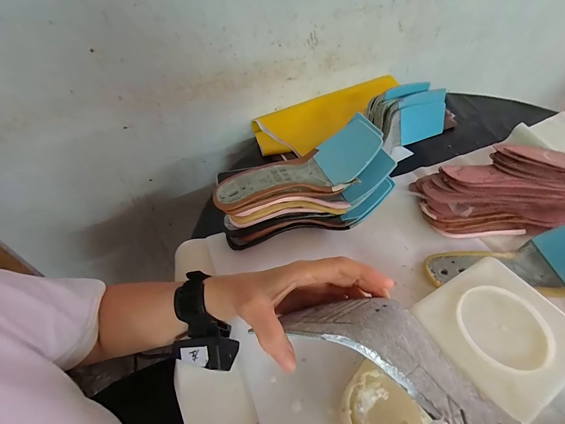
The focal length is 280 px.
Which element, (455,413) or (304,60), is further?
(304,60)

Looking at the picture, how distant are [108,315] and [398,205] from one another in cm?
41.4

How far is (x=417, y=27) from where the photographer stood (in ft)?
2.140

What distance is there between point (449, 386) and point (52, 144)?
601mm

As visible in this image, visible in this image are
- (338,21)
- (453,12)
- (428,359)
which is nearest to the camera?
(428,359)

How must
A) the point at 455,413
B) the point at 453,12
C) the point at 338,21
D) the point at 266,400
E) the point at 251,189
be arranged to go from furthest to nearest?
the point at 453,12, the point at 338,21, the point at 251,189, the point at 266,400, the point at 455,413

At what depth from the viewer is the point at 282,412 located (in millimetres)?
288

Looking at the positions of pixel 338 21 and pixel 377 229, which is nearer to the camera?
pixel 377 229

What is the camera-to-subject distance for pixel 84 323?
11.46 inches

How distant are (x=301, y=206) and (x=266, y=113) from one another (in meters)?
0.314

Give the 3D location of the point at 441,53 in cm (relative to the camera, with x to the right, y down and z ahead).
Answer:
(41.3, -41.2, 73.9)

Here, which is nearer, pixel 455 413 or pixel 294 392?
pixel 455 413

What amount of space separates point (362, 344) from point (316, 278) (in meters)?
0.067

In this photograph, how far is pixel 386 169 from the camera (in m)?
0.352

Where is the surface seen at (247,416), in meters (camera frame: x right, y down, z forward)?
(-0.035, 0.209, 0.292)

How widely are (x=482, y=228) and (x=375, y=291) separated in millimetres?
279

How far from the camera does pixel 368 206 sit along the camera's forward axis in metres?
0.382

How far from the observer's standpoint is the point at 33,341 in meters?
0.237

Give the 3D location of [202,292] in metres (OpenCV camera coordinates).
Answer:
(-0.081, 0.082, 0.290)

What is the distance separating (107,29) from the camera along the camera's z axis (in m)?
0.399

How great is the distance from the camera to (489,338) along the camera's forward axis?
22.5 centimetres

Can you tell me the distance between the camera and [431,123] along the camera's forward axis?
1.772 feet

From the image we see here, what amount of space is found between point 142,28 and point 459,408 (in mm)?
540
